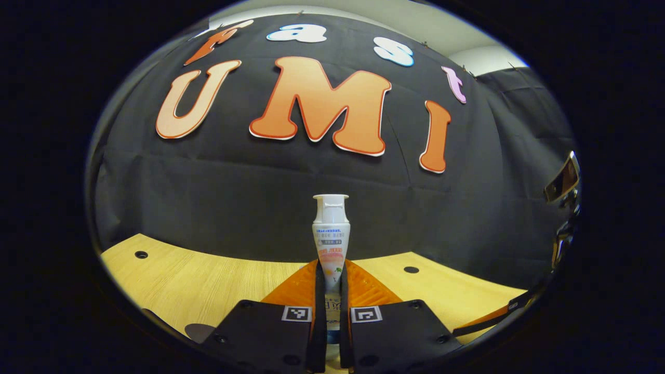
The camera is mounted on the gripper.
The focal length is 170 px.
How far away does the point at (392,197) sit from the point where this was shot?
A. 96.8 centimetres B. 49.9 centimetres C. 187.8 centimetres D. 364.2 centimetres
B
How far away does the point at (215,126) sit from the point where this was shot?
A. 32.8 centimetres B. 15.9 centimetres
A
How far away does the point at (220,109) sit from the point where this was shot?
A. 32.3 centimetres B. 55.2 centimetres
A
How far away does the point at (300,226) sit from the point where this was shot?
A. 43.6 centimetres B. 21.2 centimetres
A
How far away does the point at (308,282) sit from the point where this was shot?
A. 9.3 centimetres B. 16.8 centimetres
A
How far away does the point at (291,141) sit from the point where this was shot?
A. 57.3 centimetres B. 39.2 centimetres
B
